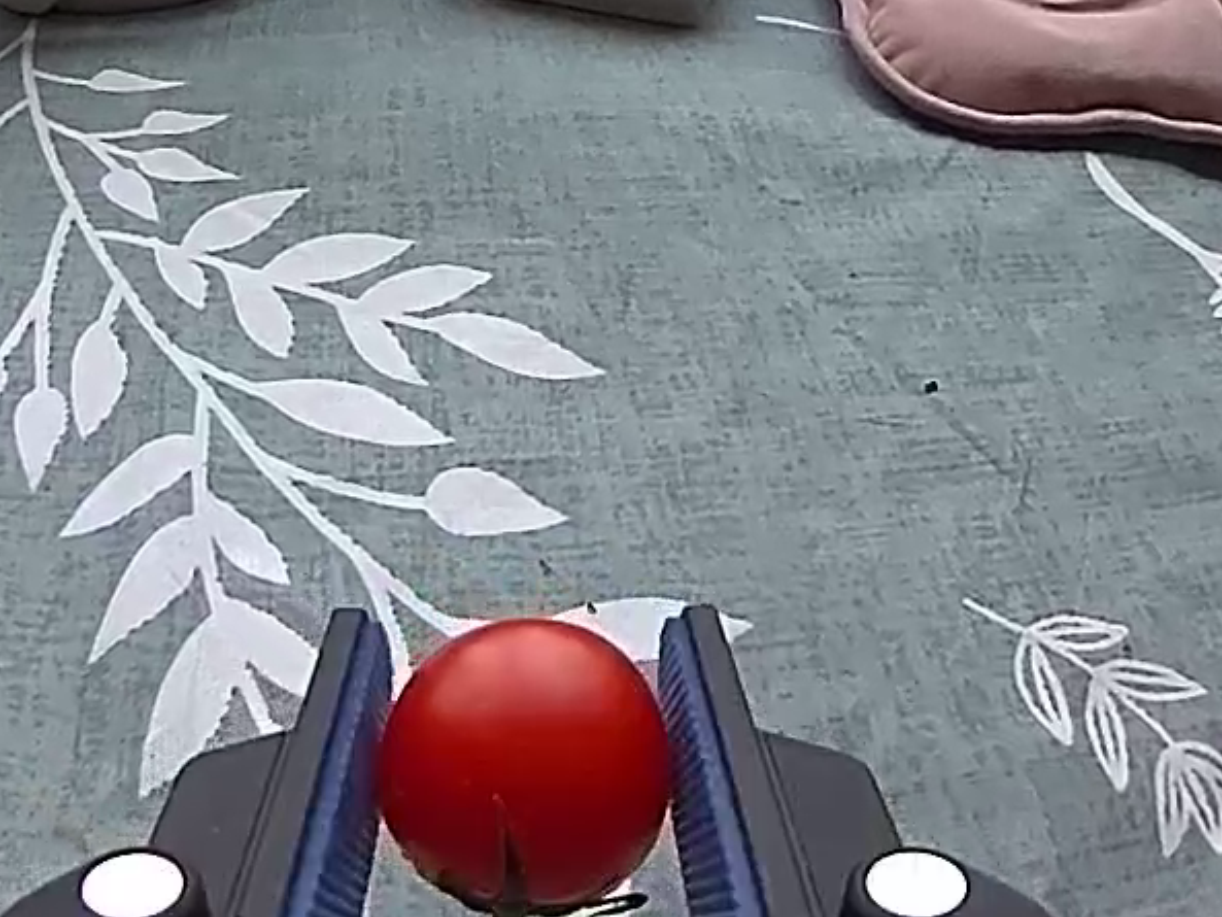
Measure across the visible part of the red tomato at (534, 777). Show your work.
True span ≈ 2.6 cm
Edge pixels: (399, 854), (658, 708)
Span in the image = √((658 - 399)² + (854 - 708)²) = 297 px
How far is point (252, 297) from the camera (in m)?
0.32
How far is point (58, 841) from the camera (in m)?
0.20
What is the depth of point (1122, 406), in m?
0.30
